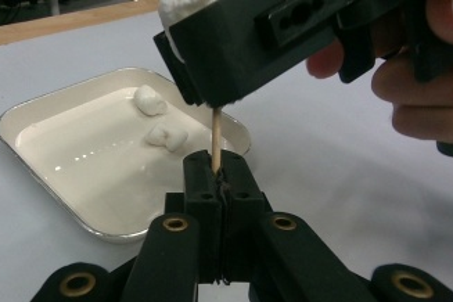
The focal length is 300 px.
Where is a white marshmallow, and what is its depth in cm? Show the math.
Location: (166, 135)
Edge pixels: (151, 131), (183, 142)
Span in the image = √((183 - 151)² + (142 - 131)²) = 34 px
Physical span ≈ 2.8 cm
Depth = focal length · physical span / span in the image = 300 · 2.8 / 34 = 24.7 cm
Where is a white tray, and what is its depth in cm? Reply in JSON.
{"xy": [74, 132], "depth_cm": 24.2}
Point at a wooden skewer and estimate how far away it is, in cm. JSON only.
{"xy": [216, 165], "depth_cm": 9.6}
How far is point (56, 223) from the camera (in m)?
0.18
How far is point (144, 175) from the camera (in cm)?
22.0
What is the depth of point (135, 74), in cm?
29.3
